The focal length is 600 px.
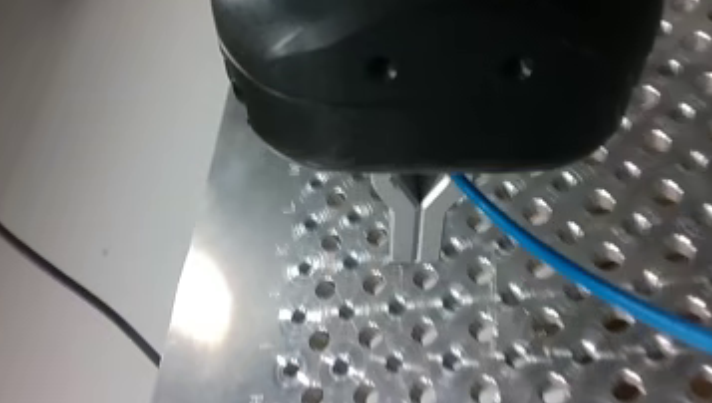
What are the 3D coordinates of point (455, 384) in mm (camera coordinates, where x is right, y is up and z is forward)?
(32, -58, 191)

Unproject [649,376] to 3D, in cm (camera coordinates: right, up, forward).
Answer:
(8.2, -4.9, 16.8)

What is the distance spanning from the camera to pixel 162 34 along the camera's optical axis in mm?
1779

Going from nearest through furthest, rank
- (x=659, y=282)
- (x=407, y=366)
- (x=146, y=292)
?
1. (x=659, y=282)
2. (x=407, y=366)
3. (x=146, y=292)

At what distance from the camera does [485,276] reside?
206 mm

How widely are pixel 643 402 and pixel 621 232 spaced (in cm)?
5.3

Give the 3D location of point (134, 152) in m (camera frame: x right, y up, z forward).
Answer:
(-0.559, 0.123, 1.551)

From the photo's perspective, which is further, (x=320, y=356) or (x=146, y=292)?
(x=146, y=292)

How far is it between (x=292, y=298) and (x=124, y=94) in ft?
5.343

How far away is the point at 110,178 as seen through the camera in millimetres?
1537

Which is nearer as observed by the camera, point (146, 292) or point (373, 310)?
point (373, 310)

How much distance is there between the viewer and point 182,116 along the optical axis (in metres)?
1.541

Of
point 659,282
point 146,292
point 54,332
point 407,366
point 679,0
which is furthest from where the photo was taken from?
point 146,292

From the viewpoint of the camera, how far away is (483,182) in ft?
0.735

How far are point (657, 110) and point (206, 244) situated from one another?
7.35 inches

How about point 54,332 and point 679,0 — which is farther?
point 54,332

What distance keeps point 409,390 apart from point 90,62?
192.9 centimetres

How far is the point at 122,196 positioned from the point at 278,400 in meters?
1.375

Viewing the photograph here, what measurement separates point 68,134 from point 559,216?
175.9 centimetres

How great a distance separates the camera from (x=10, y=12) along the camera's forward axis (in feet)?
7.578

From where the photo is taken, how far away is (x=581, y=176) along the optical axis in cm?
20.8

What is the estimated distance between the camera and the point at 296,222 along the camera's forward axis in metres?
0.253

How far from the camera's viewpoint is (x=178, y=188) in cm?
140.8
